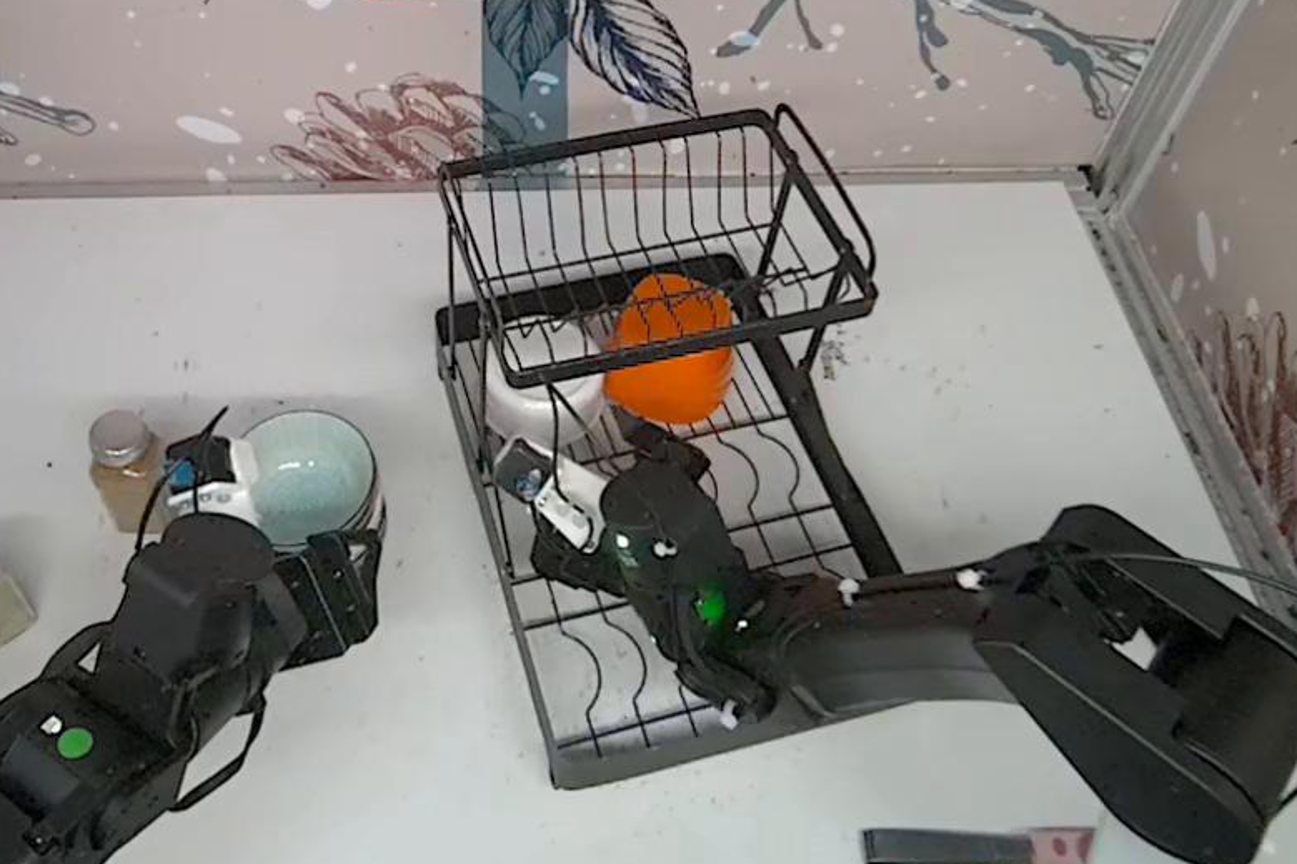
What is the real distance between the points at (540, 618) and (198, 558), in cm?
38.3
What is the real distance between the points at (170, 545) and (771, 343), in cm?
59.6
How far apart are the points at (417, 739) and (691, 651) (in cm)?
26.4
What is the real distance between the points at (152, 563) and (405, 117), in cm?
71.6
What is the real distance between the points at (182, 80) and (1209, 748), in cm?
98.8
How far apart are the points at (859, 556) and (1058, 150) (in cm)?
55.0
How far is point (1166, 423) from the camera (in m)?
1.056
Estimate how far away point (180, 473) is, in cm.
69.1
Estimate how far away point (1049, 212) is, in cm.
121.1
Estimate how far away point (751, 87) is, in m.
1.206
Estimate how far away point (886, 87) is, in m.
1.207
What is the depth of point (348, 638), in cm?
69.8
